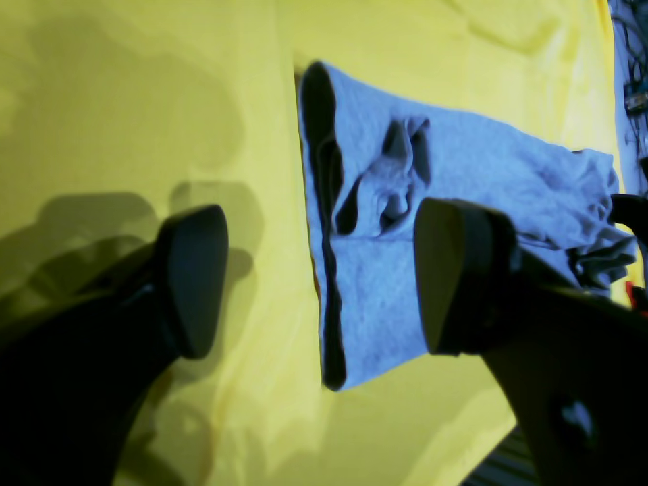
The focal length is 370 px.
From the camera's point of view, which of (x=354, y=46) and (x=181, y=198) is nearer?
(x=181, y=198)

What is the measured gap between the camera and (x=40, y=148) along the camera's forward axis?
0.136 meters

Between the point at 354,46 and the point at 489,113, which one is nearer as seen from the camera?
the point at 354,46

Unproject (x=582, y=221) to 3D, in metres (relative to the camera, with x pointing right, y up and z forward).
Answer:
(0.328, 0.027, 0.458)

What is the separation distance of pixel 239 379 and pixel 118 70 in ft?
0.474

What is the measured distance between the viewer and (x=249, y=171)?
0.184 m

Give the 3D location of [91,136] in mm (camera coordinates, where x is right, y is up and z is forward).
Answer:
(-92, 42, 146)

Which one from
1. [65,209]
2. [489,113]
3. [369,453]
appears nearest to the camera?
[65,209]

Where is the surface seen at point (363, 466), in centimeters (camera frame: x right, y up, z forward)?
(2.3, -13.2, 21.4)

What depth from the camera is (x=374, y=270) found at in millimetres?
229

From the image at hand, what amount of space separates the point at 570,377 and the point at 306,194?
0.158 m

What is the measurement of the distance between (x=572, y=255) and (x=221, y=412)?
484 millimetres

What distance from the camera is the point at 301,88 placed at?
206 mm

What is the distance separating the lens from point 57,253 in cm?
13.7

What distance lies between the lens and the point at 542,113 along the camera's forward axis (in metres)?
0.421

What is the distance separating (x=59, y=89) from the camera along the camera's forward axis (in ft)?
0.461

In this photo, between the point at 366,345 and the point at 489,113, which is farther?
the point at 489,113

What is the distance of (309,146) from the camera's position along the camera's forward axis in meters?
0.206

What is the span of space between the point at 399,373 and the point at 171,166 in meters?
0.184

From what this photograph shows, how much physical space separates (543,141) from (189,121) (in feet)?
1.306

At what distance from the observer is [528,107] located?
0.394 meters

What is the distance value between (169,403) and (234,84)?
0.150m

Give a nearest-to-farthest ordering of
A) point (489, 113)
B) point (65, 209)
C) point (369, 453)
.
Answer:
point (65, 209) < point (369, 453) < point (489, 113)
